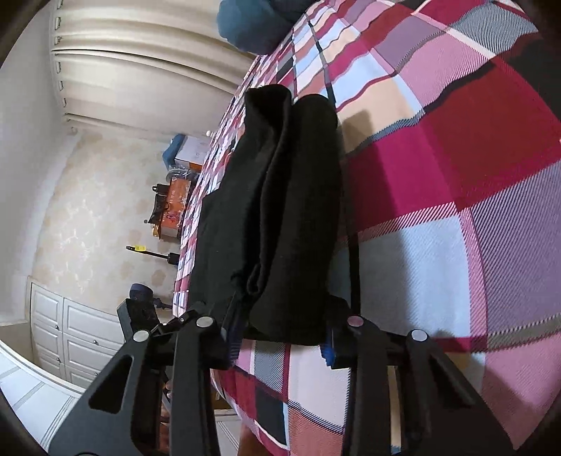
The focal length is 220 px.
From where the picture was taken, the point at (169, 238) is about 2.10 m away.
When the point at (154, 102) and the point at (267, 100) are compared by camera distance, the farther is the point at (154, 102).
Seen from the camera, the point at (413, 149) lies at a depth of 0.10 m.
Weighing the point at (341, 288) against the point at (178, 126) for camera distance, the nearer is the point at (341, 288).
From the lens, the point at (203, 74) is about 1.28 m away.
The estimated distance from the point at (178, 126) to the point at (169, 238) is 1.19 m.
